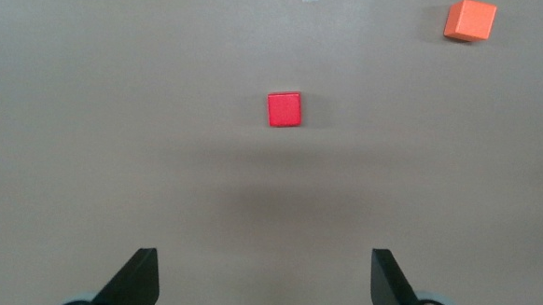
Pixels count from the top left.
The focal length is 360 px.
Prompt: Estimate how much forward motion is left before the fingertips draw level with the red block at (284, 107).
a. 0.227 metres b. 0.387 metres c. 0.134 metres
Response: b

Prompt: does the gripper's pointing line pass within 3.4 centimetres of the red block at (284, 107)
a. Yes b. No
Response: b

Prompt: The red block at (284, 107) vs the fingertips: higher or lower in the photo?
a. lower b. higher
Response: b

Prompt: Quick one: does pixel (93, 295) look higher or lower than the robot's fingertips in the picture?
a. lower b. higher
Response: a

